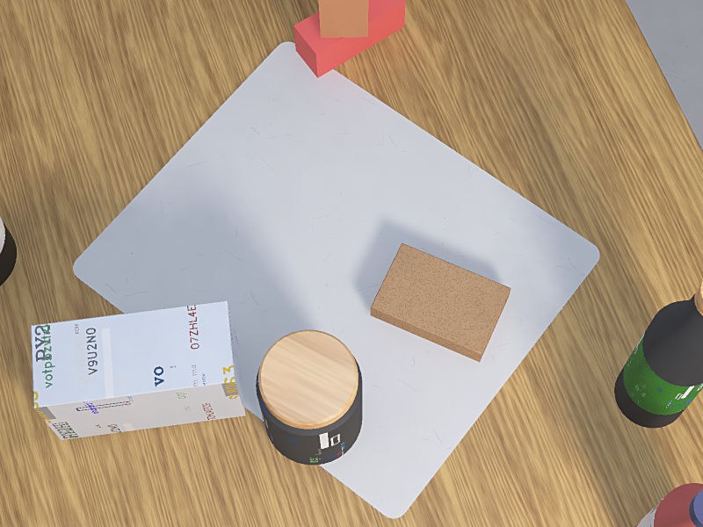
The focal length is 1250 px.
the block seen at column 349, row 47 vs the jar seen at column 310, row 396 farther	block
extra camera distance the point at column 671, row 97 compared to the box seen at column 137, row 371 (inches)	8
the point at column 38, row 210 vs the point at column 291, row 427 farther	point at column 38, row 210
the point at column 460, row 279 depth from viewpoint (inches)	42
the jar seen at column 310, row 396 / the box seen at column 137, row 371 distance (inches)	5
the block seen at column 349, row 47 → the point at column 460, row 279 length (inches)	10
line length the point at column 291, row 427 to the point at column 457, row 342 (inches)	7
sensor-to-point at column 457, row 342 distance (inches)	41
